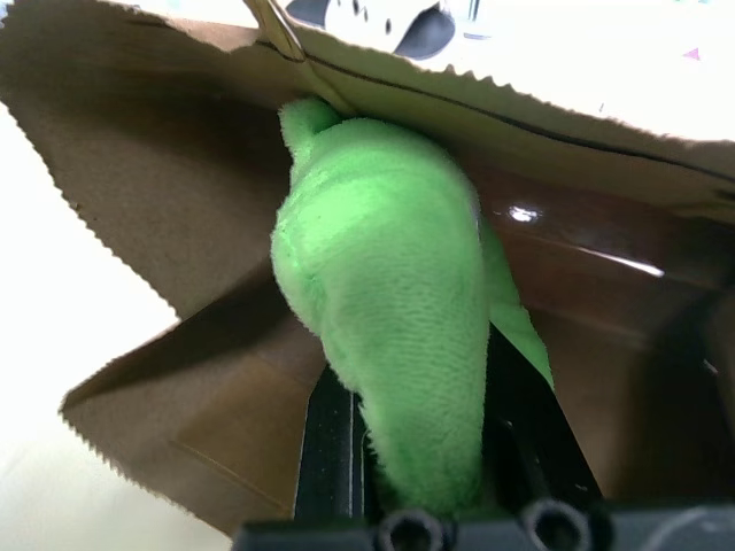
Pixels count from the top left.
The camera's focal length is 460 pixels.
1. Between the spot at pixel 295,217 and the spot at pixel 293,280, how far is it? In inches, please. Leave out the unit.
0.3
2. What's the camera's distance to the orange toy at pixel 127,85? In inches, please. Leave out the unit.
Not in frame
3. What distance separates the lime green plush toy at pixel 391,334 from the camera? In inches, please. Leave out the unit.
2.2
